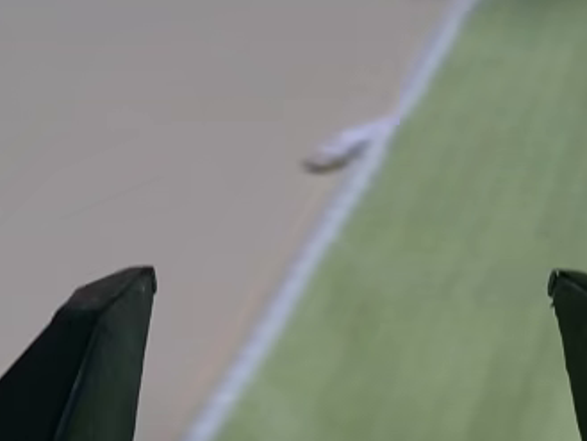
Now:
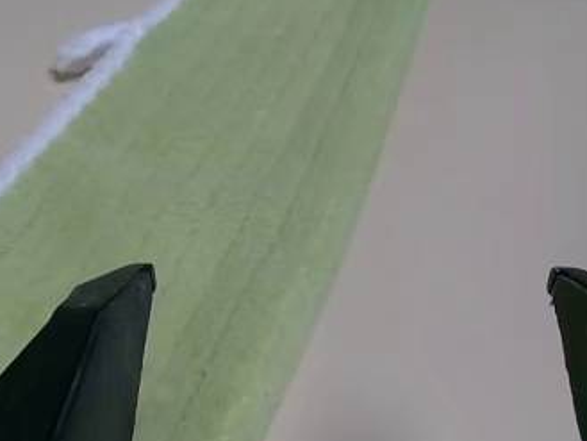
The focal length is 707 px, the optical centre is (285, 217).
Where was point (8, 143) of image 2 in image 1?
[286, 243]
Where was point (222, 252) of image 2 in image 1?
[493, 354]
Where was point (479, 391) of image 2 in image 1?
out of view
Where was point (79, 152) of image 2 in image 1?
[353, 255]
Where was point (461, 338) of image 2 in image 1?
out of view
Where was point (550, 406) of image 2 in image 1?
out of view
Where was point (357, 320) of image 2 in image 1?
out of view
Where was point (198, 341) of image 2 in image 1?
out of view
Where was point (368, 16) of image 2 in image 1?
out of view
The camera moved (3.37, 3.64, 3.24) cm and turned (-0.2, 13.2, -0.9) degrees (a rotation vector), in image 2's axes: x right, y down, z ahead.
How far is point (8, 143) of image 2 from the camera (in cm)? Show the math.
Same point in image 1: (286, 243)
Lens distortion: small
Corrected for the turn = (286, 243) rotated by (0.2, -13.2, 0.9) degrees = (120, 240)
Parallax in x = 120 - 8 = 112 px
Pixels from centre = 120 - 285 = -165 px
Depth = (focal length * move right - pixels from centre * move ahead) / parallax = (707 * 3.37 - (-165) * 3.24) / 112 = (2382.59 - (-534.6)) / 112 = 2917.19 / 112 = 26.0 cm
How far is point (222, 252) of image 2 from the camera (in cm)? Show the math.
Same point in image 1: (493, 354)
Lens distortion: small
Corrected for the turn = (493, 354) rotated by (0.2, -13.2, 0.9) degrees = (322, 348)
Parallax in x = 322 - 222 = 100 px
Pixels from centre = 322 - 285 = 37 px
Depth = (focal length * move right - pixels from centre * move ahead) / parallax = (707 * 3.37 - 37 * 3.24) / 100 = (2382.59 - 119.88) / 100 = 2262.71 / 100 = 22.6 cm
